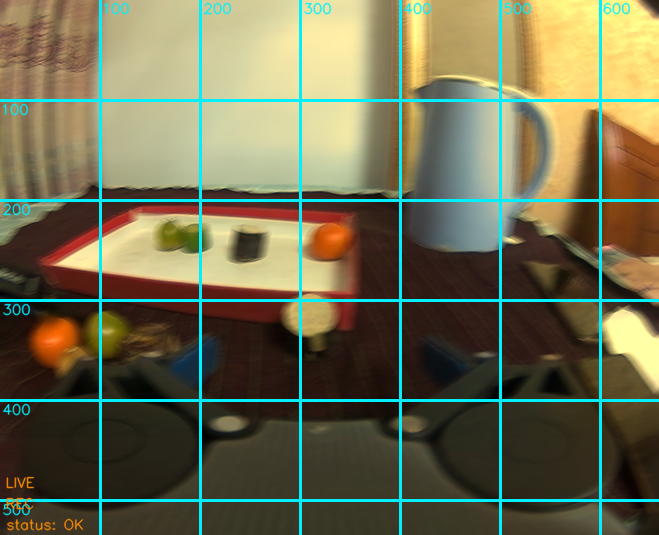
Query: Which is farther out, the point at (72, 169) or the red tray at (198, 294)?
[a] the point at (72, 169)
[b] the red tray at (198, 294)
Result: [a]
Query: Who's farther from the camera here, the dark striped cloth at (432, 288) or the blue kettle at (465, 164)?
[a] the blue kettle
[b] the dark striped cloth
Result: [a]
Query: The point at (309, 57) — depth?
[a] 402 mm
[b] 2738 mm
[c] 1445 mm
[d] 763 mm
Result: [d]
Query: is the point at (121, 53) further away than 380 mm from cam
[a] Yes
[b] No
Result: [a]
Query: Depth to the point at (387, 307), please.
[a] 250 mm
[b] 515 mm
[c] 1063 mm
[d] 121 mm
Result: [a]
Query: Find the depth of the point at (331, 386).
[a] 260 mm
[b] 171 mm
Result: [b]
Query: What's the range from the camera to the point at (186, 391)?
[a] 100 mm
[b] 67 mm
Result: [b]
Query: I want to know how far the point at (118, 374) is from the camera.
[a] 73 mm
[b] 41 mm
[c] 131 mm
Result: [a]
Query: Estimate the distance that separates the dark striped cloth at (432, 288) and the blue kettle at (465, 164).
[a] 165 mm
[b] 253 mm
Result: [a]
